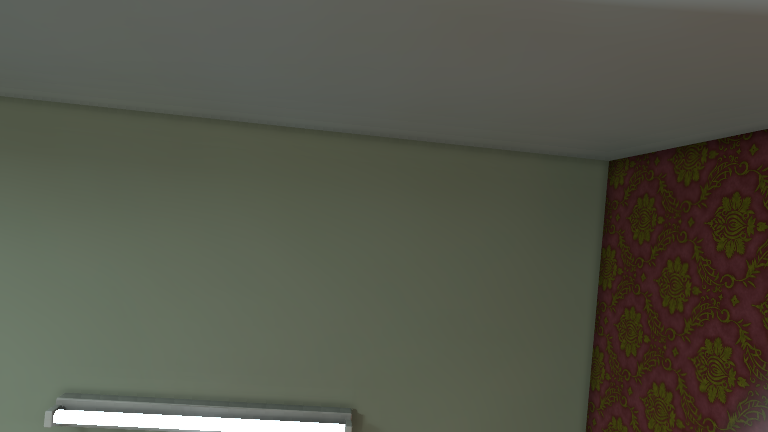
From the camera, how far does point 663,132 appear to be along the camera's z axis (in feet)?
2.76

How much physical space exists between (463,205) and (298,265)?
40.2 centimetres

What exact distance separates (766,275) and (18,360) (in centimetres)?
140.1

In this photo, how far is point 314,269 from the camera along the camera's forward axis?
1.13 meters

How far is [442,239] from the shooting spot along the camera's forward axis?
1.15m

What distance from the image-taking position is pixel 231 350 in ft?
3.64

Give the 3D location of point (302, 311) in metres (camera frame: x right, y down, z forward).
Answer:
(-0.183, 0.215, 1.123)

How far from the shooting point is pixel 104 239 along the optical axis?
1.08 m

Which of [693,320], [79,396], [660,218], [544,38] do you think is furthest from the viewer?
[79,396]

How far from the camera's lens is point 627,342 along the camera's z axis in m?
1.05

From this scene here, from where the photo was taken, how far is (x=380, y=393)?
114.0 cm

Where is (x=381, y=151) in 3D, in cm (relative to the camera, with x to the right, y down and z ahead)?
(-0.6, -14.7, 114.1)

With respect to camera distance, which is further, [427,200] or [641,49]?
[427,200]

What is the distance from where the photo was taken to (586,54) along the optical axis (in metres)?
0.52

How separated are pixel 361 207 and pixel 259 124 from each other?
29.3cm

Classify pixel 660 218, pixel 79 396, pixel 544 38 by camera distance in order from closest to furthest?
pixel 544 38
pixel 660 218
pixel 79 396

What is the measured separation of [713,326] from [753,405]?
13.2cm

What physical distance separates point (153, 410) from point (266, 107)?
2.242 ft

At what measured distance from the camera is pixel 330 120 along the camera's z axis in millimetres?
1002

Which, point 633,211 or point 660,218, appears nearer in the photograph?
point 660,218

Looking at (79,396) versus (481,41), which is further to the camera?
(79,396)

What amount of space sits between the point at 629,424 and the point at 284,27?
1.00 metres

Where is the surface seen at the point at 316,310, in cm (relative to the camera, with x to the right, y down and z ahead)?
(-15.2, 21.3, 112.6)
